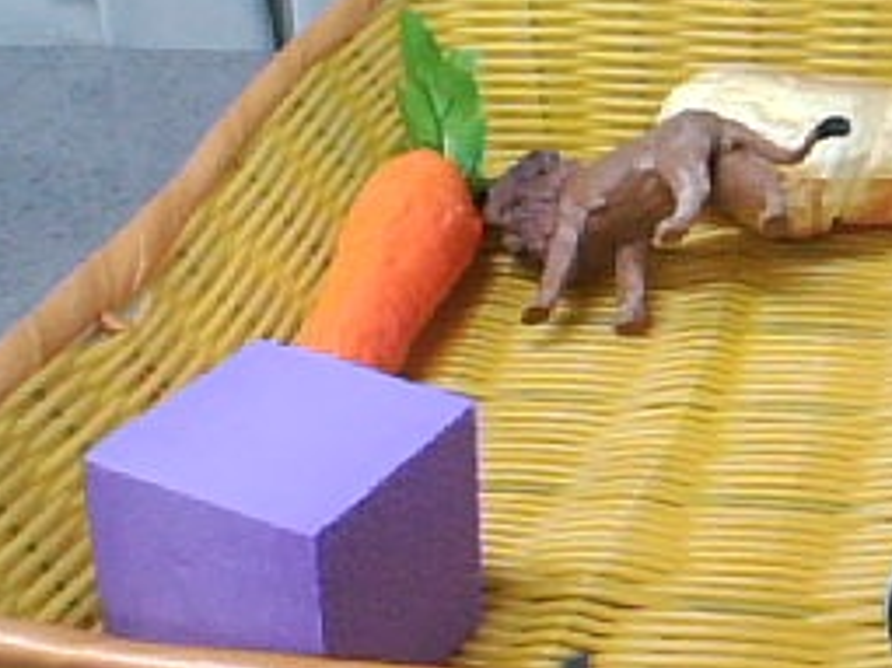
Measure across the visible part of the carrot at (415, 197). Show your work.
Real span: about 3.6 cm
Edge pixels: (367, 181), (480, 219)
Span in the image = sqrt((480 - 367)^2 + (219 - 181)^2) = 119 px
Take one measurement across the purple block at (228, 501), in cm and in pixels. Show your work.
Real span: about 8.2 cm
Edge pixels: (89, 501), (477, 501)
Span in the image = 477 - 89 = 388 px
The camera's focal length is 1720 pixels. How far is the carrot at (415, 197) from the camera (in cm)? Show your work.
Depth = focal length * real span / span in the image = 1720 * 3.6 / 119 = 52.0 cm
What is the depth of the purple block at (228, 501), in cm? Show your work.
Depth = focal length * real span / span in the image = 1720 * 8.2 / 388 = 36.4 cm
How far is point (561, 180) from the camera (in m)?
0.532
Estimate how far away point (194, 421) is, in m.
0.363
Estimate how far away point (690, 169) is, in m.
0.498
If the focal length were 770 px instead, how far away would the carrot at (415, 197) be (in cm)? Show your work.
Depth = focal length * real span / span in the image = 770 * 3.6 / 119 = 23.3 cm
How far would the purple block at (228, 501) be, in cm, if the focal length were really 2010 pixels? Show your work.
Depth = focal length * real span / span in the image = 2010 * 8.2 / 388 = 42.5 cm
